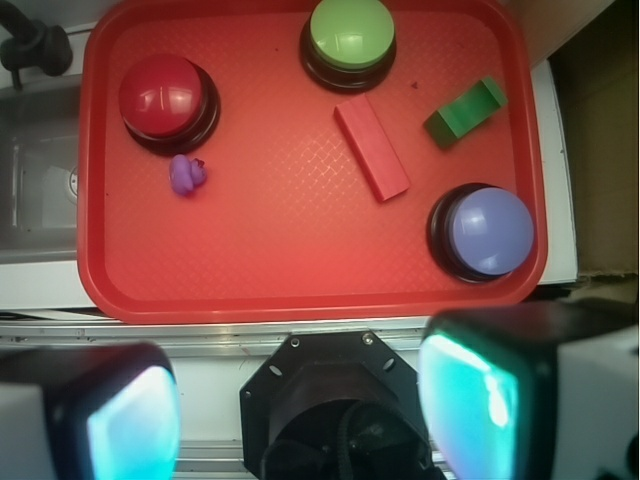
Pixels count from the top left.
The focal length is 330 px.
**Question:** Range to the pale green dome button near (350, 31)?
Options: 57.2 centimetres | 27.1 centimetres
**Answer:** 27.1 centimetres

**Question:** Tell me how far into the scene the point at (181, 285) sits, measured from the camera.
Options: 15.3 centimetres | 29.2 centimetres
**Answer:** 29.2 centimetres

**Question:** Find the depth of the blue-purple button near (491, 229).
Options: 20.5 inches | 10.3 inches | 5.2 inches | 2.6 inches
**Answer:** 10.3 inches

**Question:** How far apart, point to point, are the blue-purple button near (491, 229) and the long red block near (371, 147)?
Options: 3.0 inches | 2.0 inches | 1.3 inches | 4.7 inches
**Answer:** 4.7 inches

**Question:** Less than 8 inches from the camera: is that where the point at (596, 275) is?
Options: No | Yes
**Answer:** No

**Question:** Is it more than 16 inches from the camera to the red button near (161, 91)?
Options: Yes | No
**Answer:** No

